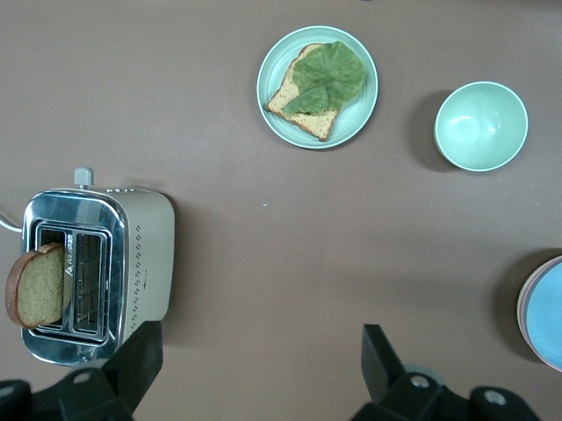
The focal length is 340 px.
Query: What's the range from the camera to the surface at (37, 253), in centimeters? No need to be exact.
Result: It's 44 centimeters away.
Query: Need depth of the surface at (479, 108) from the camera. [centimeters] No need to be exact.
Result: It's about 54 centimeters away.
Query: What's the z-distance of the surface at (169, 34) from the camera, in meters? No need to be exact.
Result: I'd say 0.60 meters.
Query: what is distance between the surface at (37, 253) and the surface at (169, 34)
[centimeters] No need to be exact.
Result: approx 42 centimeters
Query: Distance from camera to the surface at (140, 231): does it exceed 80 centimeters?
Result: Nope.
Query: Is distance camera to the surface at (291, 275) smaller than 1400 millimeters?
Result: Yep.
